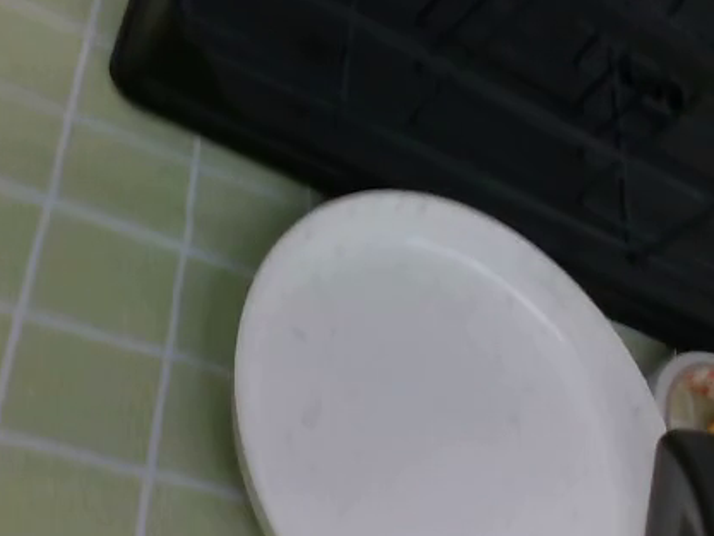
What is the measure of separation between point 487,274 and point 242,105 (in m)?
0.125

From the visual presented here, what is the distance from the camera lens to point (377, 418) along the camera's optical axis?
1.229ft

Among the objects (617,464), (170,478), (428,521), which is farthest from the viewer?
(617,464)

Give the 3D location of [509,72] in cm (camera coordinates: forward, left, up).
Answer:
(49.1, -7.2, 9.3)

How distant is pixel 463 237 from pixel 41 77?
176 mm

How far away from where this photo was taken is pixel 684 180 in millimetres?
528

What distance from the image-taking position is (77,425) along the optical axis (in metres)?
0.313

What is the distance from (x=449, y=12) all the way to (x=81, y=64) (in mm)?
185

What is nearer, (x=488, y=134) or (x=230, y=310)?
(x=230, y=310)

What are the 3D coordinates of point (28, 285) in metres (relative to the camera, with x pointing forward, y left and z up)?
(0.328, 0.105, -0.005)

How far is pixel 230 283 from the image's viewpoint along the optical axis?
1.218 ft

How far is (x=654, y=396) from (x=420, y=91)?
0.527 feet

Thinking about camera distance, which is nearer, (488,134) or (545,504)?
(545,504)

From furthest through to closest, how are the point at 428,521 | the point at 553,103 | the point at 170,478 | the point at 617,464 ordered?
the point at 553,103 > the point at 617,464 > the point at 428,521 > the point at 170,478

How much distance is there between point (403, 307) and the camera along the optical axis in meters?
0.408

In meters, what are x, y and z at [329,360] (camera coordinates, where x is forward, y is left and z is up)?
(0.376, 0.010, -0.034)

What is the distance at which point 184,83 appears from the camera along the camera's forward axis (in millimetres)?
379

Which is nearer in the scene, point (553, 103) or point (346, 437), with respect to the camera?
point (346, 437)

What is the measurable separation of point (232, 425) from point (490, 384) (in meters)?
0.119

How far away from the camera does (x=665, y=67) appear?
0.363 m

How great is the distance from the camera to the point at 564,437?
1.372 ft

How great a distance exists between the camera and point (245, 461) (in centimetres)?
31.9

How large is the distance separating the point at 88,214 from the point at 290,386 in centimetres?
9.1
